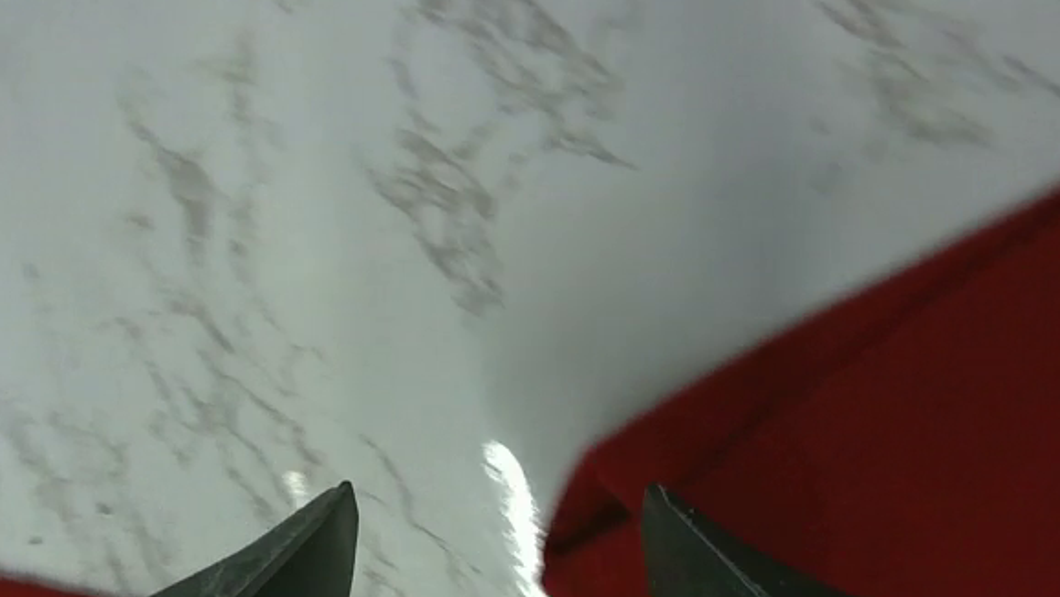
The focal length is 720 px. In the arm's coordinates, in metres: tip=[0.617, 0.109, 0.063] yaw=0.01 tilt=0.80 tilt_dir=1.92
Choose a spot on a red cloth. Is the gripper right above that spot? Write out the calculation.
Red cloth: at (897, 449)
Spot straight below the gripper: (549, 467)
Gap right in the image ≈ 0.082 m
Gap up in the image ≈ 0.009 m
Image right, in the arm's axes = (cos(yaw), sin(yaw)) = (cos(0.01), sin(0.01)) = (1.000, 0.010)
Image up, in the arm's axes = (-sin(yaw), cos(yaw)) = (-0.010, 1.000)
Move = gap right × image right + gap up × image up = 0.082 × (1.000, 0.010) + 0.009 × (-0.010, 1.000) = (0.082, 0.010) m
Target = tip + move = (0.617, 0.109) + (0.082, 0.010) = (0.699, 0.119) m
Length of the move = √(0.082² + 0.010²) = 0.083 m
Lined up (within 0.02 m)? 0.083 ≥ 0.02, so no
